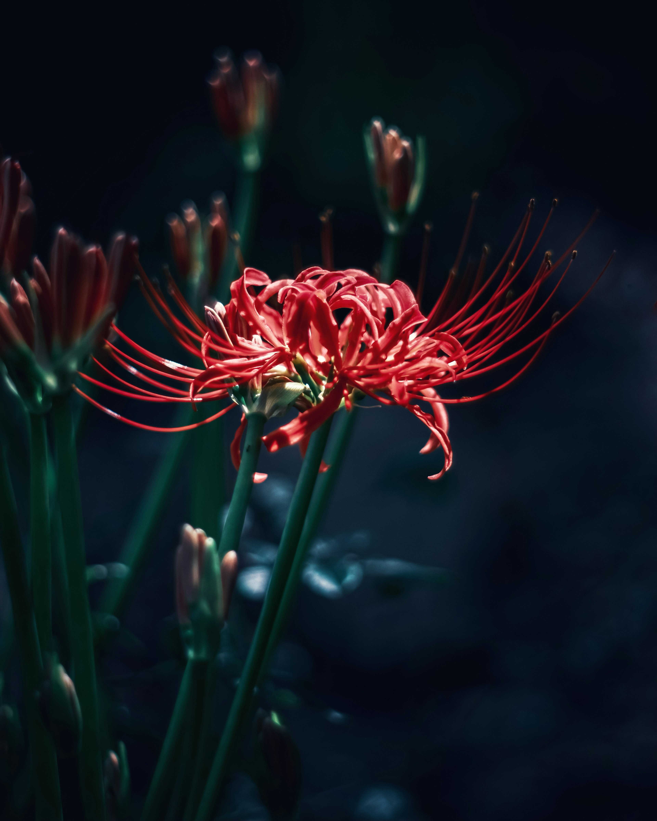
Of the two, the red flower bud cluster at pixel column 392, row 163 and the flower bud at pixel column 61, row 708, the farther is the red flower bud cluster.
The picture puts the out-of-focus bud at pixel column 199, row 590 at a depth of 34 cm.
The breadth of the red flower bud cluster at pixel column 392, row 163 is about 2 cm.
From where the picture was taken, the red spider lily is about 34 cm away.
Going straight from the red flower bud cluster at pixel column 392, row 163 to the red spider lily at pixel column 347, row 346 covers 18 cm.
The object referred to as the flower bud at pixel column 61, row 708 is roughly 3 cm long.
